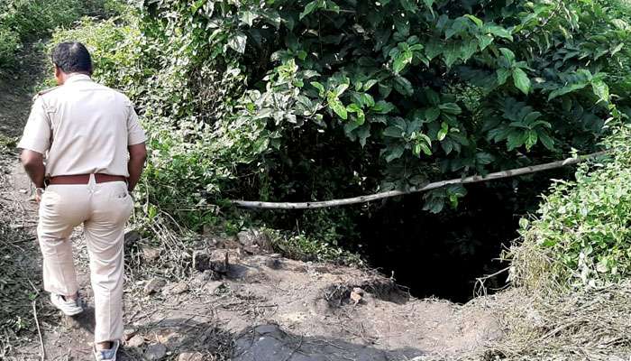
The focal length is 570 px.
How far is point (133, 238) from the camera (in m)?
4.078
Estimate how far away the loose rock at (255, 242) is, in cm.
467.2
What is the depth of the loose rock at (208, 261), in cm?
405.1
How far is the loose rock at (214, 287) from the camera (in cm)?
389.1
